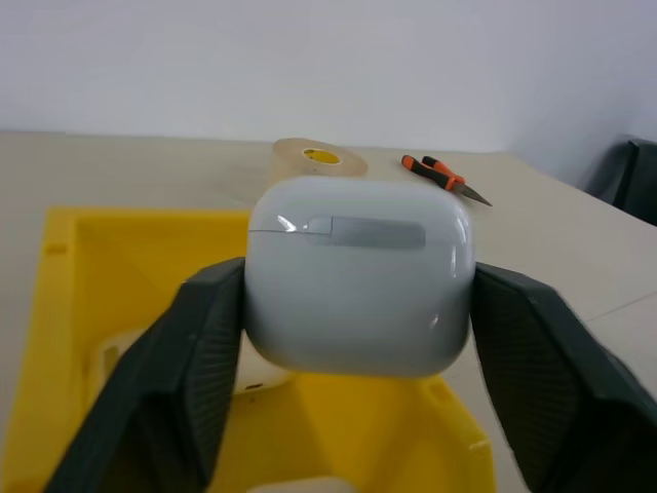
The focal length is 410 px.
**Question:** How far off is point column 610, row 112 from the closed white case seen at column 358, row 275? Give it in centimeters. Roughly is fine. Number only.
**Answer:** 106

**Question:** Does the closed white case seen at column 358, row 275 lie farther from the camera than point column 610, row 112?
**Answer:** no

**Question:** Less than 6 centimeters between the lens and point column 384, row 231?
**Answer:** no

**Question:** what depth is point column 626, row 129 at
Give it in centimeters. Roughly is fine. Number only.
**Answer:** 93

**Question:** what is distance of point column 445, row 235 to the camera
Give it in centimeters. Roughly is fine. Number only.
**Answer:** 9

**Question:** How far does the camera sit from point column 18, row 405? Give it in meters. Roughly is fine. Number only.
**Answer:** 0.10

